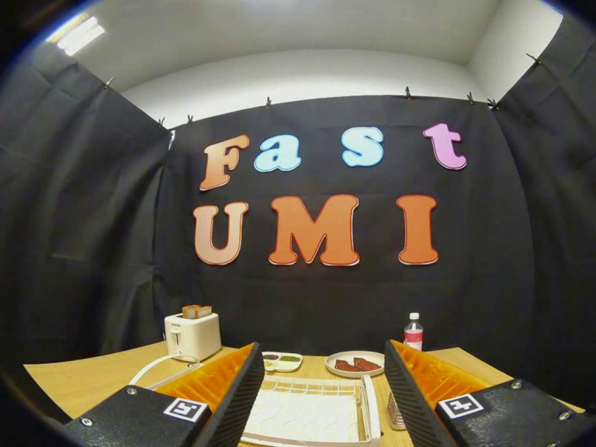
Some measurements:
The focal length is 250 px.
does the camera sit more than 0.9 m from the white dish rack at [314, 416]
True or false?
false
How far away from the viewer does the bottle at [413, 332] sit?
about 64 cm
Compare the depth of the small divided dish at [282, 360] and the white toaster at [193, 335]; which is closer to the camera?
the white toaster
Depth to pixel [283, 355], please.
about 79 cm
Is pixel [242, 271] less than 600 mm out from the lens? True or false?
false
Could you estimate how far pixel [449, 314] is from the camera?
about 79 cm
